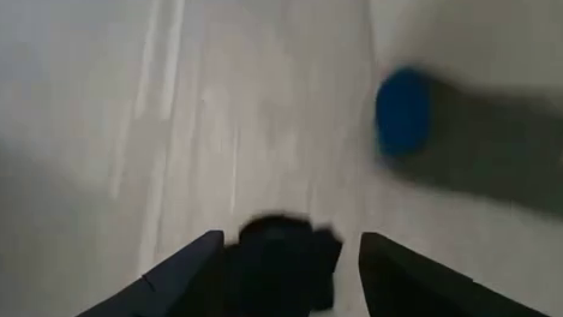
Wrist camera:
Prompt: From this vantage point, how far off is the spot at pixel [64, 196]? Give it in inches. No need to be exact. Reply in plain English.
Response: From the lens, the spot at pixel [64, 196] is about 10 inches away.

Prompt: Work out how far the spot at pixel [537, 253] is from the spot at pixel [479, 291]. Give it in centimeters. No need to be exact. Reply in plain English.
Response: The distance from the spot at pixel [537, 253] to the spot at pixel [479, 291] is 24 centimeters.

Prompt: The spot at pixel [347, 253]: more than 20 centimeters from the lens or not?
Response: Yes.

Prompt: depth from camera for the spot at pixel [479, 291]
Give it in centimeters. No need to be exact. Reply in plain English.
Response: The distance between the lens and the spot at pixel [479, 291] is 7 centimeters.

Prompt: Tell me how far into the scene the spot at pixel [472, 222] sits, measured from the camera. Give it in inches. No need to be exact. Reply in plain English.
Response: From where the picture was taken, the spot at pixel [472, 222] is about 11 inches away.

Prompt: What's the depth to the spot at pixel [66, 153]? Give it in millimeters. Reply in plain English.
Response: From where the picture was taken, the spot at pixel [66, 153] is about 268 millimeters away.

